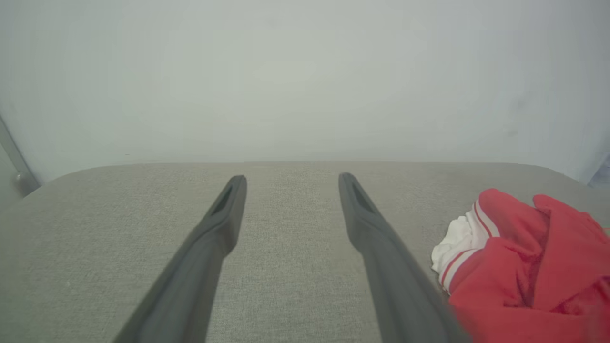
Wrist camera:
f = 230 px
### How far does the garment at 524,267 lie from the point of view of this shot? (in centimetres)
19 cm from the camera.

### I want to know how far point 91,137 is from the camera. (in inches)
It's 22 in away.

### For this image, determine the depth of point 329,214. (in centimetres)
Point 329,214 sits about 32 cm away.

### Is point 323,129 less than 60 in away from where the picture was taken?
Yes

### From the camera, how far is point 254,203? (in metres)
The camera is 0.34 m from point 254,203.

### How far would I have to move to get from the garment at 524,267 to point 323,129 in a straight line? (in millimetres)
Approximately 488 mm.

